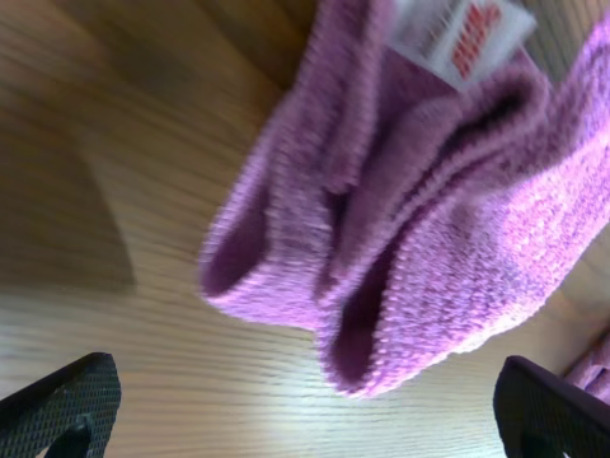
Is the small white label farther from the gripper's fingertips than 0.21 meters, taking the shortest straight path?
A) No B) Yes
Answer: A)
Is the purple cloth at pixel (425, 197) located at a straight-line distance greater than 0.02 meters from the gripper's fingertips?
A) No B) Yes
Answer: B)
